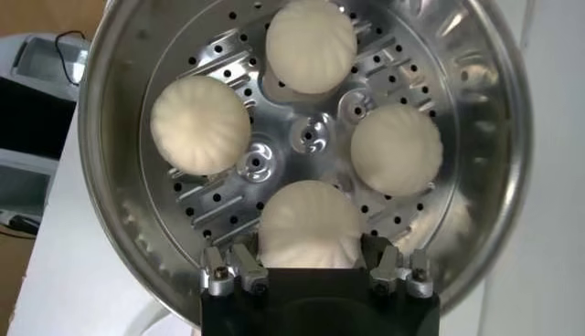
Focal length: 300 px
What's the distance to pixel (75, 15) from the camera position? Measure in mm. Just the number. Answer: 1079
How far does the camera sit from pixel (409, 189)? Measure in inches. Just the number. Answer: 9.2
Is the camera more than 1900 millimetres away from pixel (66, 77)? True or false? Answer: False.
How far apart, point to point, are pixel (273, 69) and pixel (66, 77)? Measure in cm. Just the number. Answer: 95.4
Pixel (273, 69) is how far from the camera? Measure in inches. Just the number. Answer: 10.0
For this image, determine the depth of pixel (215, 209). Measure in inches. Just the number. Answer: 10.0
